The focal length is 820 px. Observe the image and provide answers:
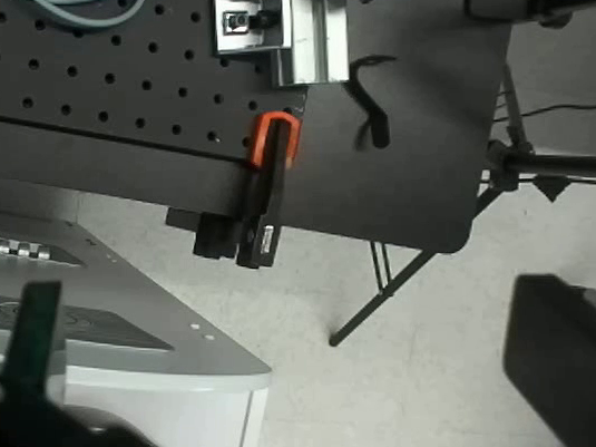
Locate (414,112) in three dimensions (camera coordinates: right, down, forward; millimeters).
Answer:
(81, -80, 614)

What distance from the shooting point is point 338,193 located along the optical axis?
0.601m

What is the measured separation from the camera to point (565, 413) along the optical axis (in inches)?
5.96

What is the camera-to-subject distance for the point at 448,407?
4.866 ft

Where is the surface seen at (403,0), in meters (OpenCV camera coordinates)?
(0.072, -0.157, 0.600)

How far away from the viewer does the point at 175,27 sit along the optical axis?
1.749ft

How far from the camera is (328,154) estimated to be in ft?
1.950

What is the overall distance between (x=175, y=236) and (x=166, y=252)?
2.9cm

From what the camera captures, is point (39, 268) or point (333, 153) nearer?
point (333, 153)

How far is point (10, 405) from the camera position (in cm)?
10.6

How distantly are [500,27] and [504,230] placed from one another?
90.0cm

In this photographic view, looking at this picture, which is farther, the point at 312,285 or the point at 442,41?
the point at 312,285

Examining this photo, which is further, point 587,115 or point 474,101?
point 587,115

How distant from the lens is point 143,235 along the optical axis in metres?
1.270

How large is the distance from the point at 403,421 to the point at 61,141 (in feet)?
3.493

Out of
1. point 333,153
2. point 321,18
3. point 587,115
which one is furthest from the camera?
point 587,115

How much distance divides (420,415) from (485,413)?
0.122m

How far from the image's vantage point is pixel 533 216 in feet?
4.963

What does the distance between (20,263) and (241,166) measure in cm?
23.1

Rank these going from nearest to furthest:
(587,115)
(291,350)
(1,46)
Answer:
1. (1,46)
2. (291,350)
3. (587,115)

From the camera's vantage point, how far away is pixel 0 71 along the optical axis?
0.497 metres

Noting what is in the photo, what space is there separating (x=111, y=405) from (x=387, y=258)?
3.212 ft

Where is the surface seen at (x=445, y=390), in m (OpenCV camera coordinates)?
(0.246, 0.288, 1.479)
